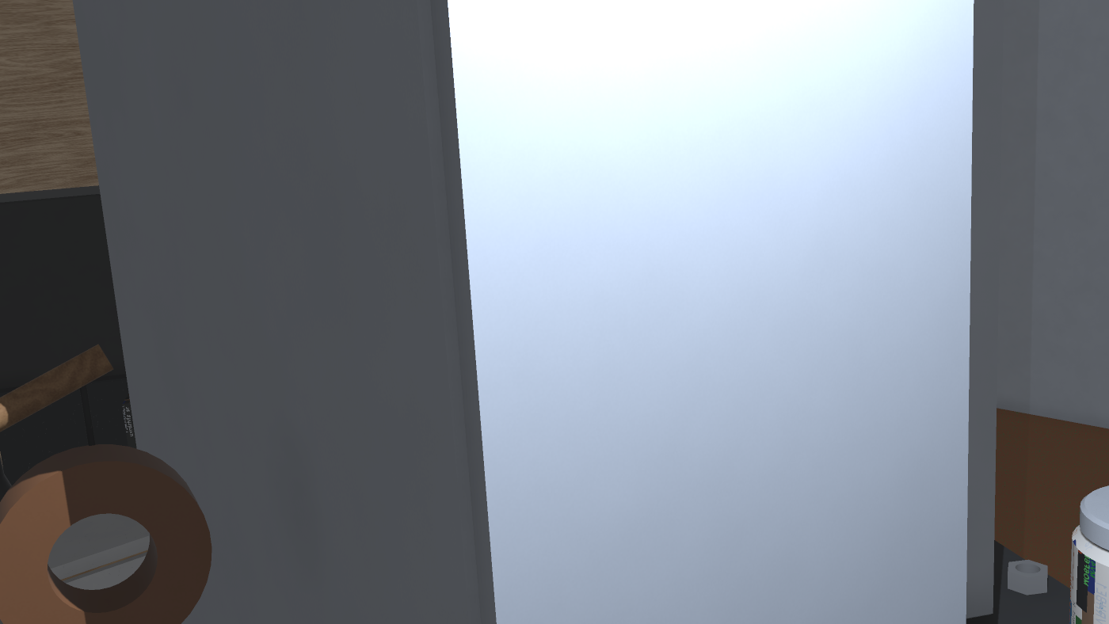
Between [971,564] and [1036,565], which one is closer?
[971,564]

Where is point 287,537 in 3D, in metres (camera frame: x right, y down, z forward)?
(-0.094, 0.079, 0.438)

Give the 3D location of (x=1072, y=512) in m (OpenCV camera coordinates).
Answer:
(1.190, 0.461, 2.862)

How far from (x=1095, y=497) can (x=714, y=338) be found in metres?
0.416

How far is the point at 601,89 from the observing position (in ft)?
1.019

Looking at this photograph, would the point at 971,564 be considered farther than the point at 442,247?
Yes

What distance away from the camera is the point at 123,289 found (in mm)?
579

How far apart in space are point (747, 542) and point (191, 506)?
17.3cm

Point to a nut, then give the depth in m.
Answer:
[1027, 577], 0.854 m

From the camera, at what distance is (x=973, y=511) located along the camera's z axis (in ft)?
2.655

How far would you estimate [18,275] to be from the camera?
2.696 metres

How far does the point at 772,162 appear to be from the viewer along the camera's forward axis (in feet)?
1.133

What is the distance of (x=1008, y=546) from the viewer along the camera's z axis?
2709 mm

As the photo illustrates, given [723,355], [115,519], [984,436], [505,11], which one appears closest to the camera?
[505,11]

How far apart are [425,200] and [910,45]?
0.160 meters

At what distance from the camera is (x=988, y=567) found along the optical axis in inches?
32.31

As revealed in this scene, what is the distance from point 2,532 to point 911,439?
0.915ft

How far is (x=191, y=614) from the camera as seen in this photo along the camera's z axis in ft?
1.894
